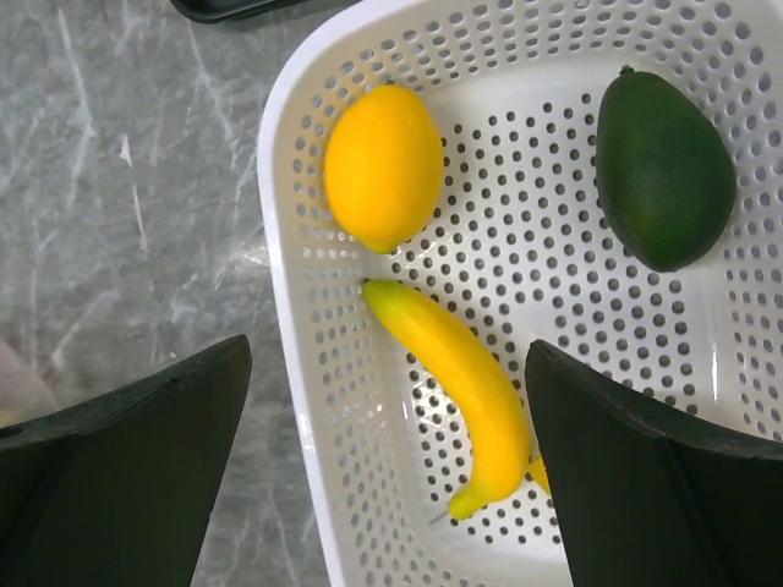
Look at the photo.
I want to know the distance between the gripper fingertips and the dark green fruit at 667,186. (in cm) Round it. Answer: 16 centimeters
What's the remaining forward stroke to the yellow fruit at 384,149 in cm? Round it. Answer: 13 centimeters
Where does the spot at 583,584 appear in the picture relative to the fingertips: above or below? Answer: below
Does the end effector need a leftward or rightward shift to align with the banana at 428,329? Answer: right
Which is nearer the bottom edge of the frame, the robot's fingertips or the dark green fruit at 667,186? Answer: the robot's fingertips
